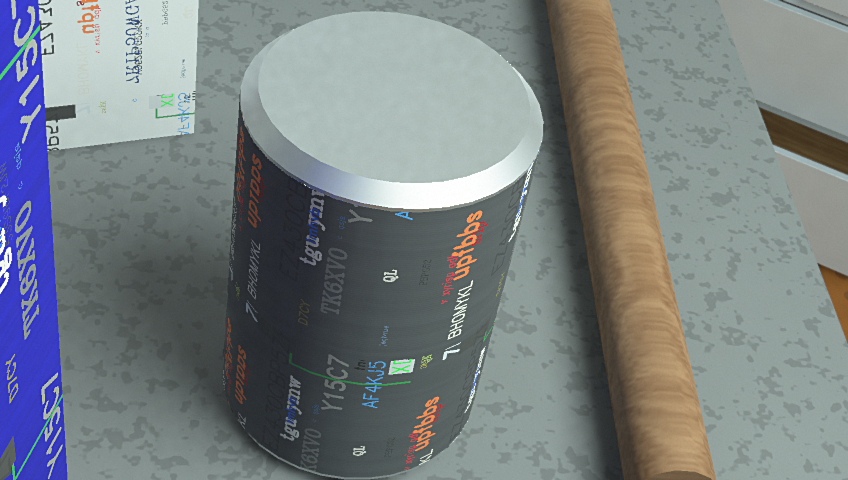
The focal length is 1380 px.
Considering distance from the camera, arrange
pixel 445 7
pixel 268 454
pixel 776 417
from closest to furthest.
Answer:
1. pixel 268 454
2. pixel 776 417
3. pixel 445 7

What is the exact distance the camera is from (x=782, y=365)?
43.8cm

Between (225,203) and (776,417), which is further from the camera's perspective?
(225,203)

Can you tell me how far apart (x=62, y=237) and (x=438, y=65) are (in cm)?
15.5

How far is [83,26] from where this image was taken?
0.43 metres

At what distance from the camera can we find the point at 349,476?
0.38 meters

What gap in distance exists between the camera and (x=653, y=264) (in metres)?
0.43

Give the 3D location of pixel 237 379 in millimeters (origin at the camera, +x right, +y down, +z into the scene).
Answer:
(-51, 38, 376)

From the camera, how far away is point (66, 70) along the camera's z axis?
1.445 ft

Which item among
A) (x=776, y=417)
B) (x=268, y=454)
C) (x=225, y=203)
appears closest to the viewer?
(x=268, y=454)

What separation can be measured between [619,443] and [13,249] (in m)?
0.21

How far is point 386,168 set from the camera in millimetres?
311

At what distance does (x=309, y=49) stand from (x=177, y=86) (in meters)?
0.13

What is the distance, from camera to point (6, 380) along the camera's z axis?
0.783 ft

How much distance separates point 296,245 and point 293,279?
0.01 meters

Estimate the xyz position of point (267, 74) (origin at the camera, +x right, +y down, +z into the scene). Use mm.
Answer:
(-37, -40, 329)

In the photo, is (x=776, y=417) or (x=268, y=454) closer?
(x=268, y=454)

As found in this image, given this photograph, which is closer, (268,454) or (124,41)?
(268,454)

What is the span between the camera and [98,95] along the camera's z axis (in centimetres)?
45.2

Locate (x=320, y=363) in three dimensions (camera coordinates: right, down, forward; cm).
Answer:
(-2.6, 3.1, 34.7)

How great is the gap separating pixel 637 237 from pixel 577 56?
0.10 meters

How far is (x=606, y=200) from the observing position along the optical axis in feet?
1.47

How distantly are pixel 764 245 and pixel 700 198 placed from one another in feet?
0.10
